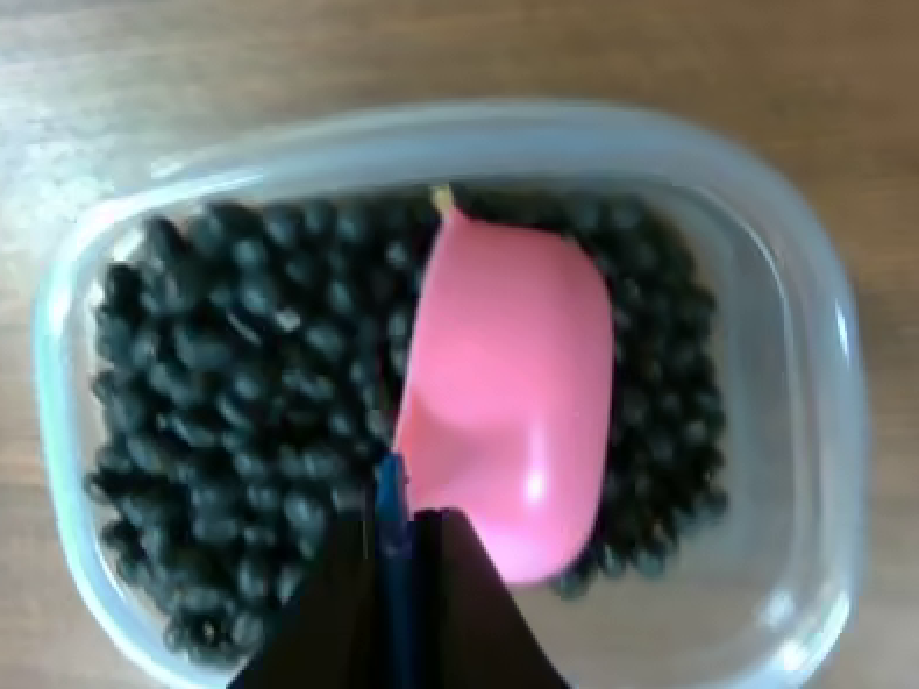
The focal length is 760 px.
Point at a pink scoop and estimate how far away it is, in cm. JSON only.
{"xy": [501, 422], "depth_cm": 13.3}
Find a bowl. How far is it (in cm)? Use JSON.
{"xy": [636, 631], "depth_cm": 21.4}
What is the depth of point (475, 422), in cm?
13.3
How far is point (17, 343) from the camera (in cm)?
25.1
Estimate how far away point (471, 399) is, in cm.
13.4
